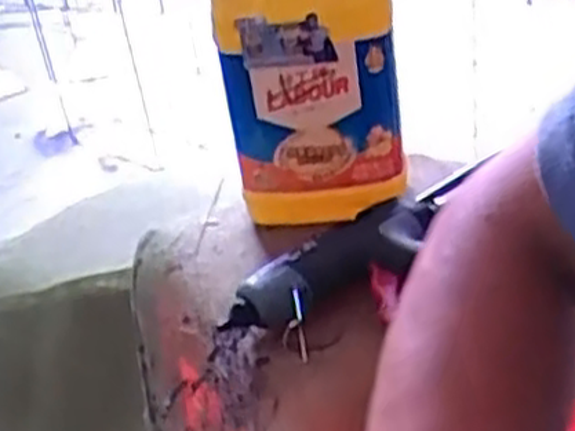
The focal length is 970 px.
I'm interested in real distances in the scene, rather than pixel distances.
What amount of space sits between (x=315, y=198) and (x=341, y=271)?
0.348 ft

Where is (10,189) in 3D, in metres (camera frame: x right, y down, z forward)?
(-0.574, -0.054, 2.018)

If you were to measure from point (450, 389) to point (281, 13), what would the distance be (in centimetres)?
42.1

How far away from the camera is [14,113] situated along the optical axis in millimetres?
2168

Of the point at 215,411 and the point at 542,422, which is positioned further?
the point at 215,411

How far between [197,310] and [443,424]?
0.43 metres

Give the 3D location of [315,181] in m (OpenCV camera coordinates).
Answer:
(0.023, -0.029, 0.808)

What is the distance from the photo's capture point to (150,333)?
82.6 cm

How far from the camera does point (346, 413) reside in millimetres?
668

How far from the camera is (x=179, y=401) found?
76.6 centimetres

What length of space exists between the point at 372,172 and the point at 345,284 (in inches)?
4.70

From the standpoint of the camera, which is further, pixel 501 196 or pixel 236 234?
pixel 236 234

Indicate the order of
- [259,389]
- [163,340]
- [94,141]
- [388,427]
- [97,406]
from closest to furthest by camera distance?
1. [388,427]
2. [259,389]
3. [163,340]
4. [97,406]
5. [94,141]

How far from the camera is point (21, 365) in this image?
1.25 m

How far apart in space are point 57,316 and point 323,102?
2.030ft

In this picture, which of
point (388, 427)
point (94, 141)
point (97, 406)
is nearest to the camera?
point (388, 427)

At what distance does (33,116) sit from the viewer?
217.5 cm

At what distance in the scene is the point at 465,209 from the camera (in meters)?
0.41

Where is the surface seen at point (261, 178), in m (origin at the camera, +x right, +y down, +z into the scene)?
(-0.022, -0.032, 0.824)

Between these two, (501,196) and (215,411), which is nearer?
(501,196)

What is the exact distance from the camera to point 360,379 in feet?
2.24

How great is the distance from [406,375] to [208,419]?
37.5 centimetres

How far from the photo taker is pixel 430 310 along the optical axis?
0.39 metres
